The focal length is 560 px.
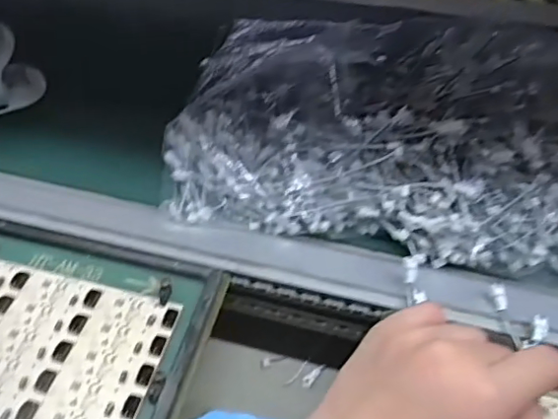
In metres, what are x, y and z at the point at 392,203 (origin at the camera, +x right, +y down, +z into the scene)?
(0.087, -0.005, 0.448)

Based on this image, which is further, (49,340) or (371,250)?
(371,250)

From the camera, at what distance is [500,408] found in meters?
0.249

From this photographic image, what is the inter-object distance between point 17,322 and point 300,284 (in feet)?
0.723

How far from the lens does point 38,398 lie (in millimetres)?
369

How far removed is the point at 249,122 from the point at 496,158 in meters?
0.215

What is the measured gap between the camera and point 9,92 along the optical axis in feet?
1.907

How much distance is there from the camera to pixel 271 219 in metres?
0.474

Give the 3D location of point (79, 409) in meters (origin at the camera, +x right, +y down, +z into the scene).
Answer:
(-0.136, 0.135, 0.368)

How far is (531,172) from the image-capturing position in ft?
1.493

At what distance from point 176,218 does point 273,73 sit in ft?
0.604

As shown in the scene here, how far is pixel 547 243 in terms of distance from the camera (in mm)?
433

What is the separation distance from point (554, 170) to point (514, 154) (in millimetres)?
31

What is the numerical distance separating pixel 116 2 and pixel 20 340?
1.810 ft

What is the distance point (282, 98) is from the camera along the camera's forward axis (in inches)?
21.39

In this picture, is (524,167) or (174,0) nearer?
(524,167)

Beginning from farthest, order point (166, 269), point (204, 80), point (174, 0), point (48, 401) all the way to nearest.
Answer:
point (174, 0)
point (204, 80)
point (166, 269)
point (48, 401)

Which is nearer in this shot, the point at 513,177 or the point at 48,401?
the point at 48,401

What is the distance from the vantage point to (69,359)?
15.42 inches

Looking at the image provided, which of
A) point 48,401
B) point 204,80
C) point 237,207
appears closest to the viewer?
point 48,401

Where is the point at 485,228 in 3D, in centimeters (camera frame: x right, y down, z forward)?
(15.6, 1.4, 44.8)

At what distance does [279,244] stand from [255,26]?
298mm

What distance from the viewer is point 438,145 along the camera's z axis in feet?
1.562
